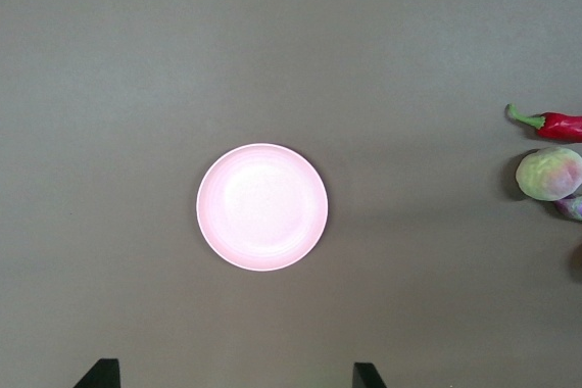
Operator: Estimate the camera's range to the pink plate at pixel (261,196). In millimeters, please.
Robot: around 615 mm
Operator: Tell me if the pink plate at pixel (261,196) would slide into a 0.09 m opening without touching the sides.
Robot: no
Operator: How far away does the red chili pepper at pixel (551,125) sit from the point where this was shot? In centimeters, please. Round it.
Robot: around 55 cm
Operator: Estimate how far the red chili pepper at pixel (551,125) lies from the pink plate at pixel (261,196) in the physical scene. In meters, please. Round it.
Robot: around 0.42 m
